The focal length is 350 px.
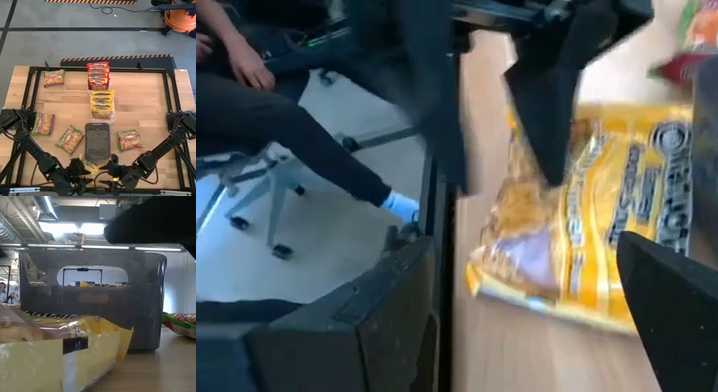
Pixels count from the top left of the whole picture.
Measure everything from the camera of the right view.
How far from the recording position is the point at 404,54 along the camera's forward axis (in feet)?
0.42

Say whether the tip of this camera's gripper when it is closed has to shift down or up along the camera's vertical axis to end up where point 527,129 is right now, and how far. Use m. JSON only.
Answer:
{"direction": "up", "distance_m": 0.050}

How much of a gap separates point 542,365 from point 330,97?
7.234ft

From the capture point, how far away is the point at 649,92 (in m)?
0.24

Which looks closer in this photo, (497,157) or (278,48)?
(497,157)

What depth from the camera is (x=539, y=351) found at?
0.534 feet

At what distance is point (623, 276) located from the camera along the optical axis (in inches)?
3.75

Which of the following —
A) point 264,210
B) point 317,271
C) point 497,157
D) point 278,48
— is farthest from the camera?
point 264,210

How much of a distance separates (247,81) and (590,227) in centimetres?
107.9

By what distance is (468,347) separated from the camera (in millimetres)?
177

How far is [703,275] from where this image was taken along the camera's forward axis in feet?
0.24

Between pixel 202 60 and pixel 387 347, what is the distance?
4.048 feet

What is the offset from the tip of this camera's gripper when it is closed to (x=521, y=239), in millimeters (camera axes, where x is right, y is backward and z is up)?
(13, -75, -4)

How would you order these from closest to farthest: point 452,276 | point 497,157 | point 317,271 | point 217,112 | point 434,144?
point 434,144, point 452,276, point 497,157, point 217,112, point 317,271

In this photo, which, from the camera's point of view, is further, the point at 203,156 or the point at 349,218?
the point at 349,218

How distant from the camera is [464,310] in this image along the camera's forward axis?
0.626 feet

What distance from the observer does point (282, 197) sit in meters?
1.54

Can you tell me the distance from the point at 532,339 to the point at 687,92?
19.5 cm

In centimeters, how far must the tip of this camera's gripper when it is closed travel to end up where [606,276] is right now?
6.8

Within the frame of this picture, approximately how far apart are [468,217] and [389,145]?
1.47 meters

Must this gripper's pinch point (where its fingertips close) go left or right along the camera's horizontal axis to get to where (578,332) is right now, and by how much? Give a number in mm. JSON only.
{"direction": "right", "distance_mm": 36}

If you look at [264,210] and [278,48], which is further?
[264,210]

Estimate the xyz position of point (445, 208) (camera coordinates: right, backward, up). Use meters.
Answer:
(-0.007, -0.240, -0.008)

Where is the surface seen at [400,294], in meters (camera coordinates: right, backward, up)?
(-0.012, -0.077, -0.021)

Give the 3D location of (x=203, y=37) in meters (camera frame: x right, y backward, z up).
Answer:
(-0.678, -1.018, 0.427)

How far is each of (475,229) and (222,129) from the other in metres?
0.99

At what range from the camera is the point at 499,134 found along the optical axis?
27.1 cm
